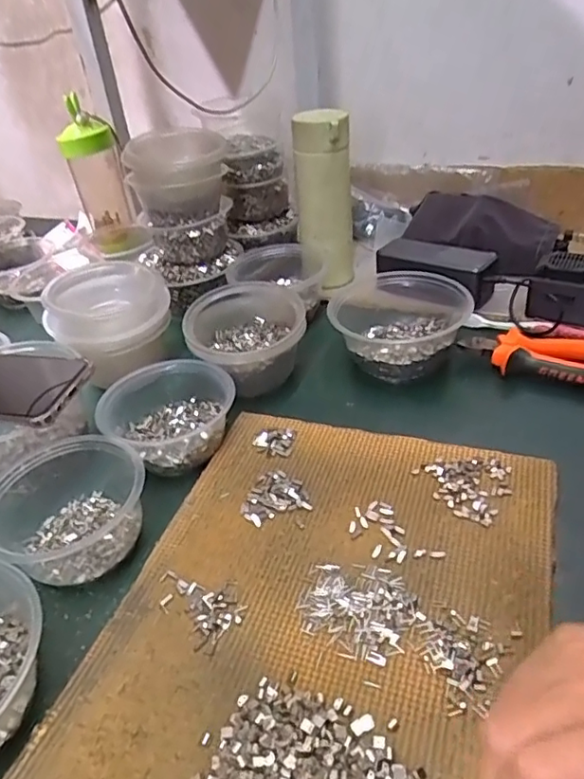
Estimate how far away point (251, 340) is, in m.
0.535
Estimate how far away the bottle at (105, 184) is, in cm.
81.7
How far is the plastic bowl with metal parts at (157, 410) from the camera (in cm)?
50.4
